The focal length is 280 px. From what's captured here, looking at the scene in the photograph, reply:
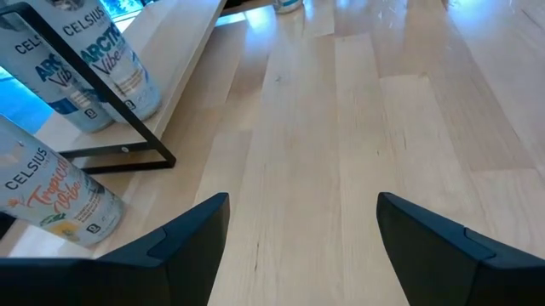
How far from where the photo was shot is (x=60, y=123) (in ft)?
1.129

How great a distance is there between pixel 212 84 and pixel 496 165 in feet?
1.086

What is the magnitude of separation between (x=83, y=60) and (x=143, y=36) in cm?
28.8

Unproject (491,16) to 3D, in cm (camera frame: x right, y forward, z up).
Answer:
(25.0, 31.5, 16.1)

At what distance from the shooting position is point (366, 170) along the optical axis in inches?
9.29

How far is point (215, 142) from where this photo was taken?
12.22 inches

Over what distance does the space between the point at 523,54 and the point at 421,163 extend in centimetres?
16.7

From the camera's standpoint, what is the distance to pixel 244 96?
34.9 centimetres

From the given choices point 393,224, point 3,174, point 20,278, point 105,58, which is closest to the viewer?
point 20,278

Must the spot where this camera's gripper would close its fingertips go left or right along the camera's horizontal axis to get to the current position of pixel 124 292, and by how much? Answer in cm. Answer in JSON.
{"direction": "left", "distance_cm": 3.5}

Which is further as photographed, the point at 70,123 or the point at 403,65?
the point at 70,123

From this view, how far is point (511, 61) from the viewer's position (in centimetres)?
26.6

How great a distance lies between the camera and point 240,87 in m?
0.364

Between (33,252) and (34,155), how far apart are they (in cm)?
14.5

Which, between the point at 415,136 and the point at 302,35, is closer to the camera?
the point at 415,136

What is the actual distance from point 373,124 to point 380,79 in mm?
68

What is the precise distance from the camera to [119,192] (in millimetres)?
302

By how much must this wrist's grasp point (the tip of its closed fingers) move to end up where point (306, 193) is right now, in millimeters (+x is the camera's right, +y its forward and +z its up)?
(18, 129, -13)

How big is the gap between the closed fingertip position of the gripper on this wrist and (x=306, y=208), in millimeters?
123

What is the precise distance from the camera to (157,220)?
0.264m

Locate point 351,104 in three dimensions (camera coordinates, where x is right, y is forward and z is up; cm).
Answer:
(8.0, 28.9, 5.3)

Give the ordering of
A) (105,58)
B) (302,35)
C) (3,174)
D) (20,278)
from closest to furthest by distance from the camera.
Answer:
(20,278), (3,174), (105,58), (302,35)

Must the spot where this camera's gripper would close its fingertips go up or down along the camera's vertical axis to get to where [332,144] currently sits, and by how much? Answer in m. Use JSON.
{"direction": "up", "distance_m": 0.029}

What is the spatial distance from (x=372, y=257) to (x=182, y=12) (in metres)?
0.485

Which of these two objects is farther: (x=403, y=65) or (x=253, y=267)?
(x=403, y=65)

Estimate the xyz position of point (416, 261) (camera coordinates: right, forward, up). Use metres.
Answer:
(0.041, 0.079, -0.031)

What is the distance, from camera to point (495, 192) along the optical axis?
0.643ft
